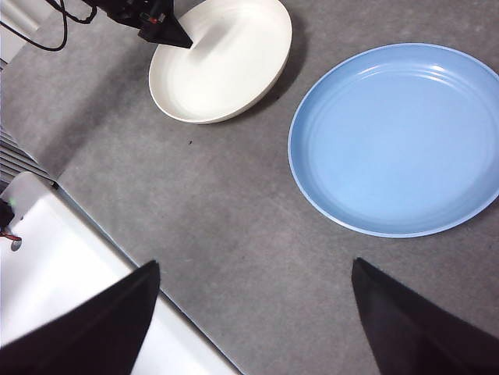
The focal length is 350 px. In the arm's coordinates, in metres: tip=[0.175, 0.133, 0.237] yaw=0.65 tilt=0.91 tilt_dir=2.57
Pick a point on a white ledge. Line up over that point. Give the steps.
White ledge: pixel (62, 274)
Going straight down, the gripper lands at: (353, 326)
Gap right in the image ≈ -0.340 m
Gap up in the image ≈ 0.066 m
Image right, in the arm's axes = (cos(yaw), sin(yaw)) = (cos(0.65), sin(0.65)) = (0.796, 0.605)
Image up, in the arm's axes = (-sin(yaw), cos(yaw)) = (-0.605, 0.796)
Move = gap right * image right + gap up * image up = -0.340 * (0.796, 0.605) + 0.066 * (-0.605, 0.796) = (-0.311, -0.153) m
New position = tip + move = (0.175, 0.133) + (-0.311, -0.153) = (-0.136, -0.020) m
Length of the move = sqrt((-0.311)^2 + (-0.153)^2) = 0.347 m
Already lined up (within 0.02 m)? 0.347 >= 0.02, so no
